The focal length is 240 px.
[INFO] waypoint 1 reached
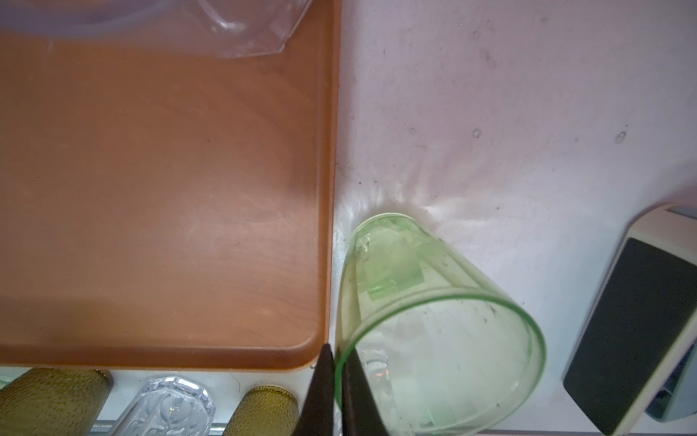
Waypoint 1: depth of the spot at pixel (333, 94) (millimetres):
117
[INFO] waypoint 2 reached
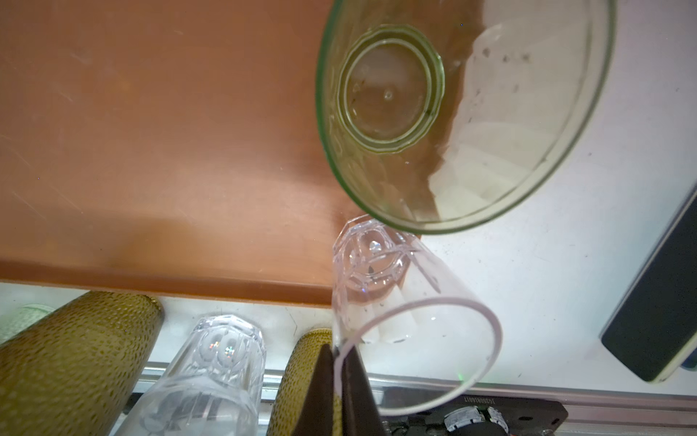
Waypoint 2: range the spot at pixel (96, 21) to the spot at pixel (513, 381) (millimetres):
404
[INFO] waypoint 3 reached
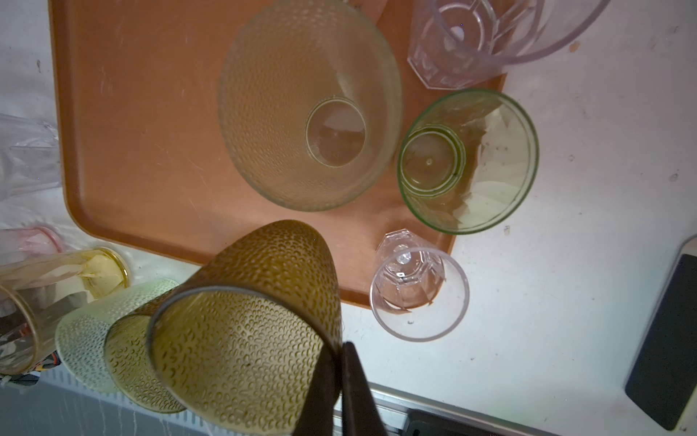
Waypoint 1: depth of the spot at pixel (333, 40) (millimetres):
108
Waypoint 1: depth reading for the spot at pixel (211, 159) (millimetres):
129
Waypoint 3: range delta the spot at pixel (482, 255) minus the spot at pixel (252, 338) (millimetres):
94
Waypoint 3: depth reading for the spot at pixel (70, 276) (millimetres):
221
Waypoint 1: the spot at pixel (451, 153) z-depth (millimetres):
132
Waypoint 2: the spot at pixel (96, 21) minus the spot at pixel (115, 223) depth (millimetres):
-43
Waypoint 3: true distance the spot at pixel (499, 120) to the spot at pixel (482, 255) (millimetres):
125
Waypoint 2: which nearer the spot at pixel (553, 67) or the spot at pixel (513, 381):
spot at pixel (553, 67)
